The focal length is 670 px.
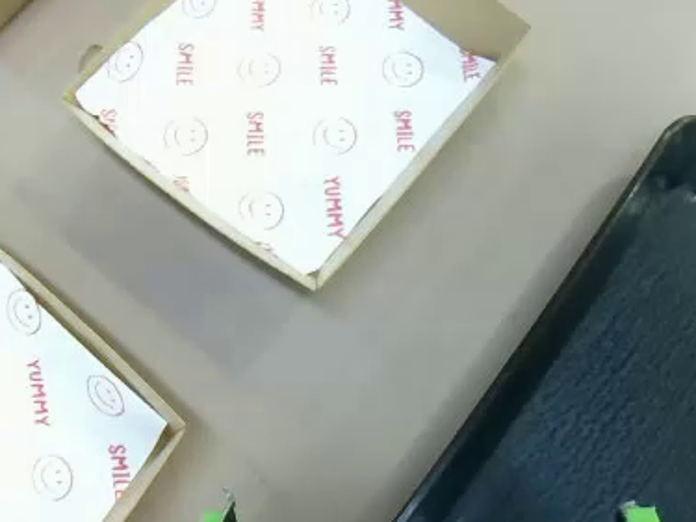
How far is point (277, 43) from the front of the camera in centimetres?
28.3

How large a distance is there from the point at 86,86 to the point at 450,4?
6.27 inches

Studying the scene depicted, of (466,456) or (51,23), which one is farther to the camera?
(51,23)

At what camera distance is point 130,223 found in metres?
0.260

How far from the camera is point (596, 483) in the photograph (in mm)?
235

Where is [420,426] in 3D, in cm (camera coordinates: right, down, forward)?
(2.6, 6.1, 24.2)

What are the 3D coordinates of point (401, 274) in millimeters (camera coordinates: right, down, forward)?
(20, 5, 257)

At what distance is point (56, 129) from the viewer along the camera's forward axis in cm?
27.1

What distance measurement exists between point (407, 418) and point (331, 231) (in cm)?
7.7

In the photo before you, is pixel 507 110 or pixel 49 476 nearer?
pixel 49 476

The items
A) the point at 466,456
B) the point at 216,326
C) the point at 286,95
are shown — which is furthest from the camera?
the point at 286,95

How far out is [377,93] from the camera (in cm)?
27.7

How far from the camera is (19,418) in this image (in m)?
0.234

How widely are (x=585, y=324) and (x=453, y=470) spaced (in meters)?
0.081

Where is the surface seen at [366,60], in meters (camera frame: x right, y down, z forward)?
(0.007, -0.086, 0.281)

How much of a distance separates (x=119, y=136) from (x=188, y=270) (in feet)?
0.217

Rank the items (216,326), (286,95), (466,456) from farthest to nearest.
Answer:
1. (286,95)
2. (216,326)
3. (466,456)

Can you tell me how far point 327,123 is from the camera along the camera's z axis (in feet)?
0.894

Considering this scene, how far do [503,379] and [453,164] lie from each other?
0.305ft

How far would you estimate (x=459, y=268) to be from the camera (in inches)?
10.17

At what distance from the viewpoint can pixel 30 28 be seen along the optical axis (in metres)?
0.285

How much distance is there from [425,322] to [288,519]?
0.294ft

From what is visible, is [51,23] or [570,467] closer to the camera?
[570,467]
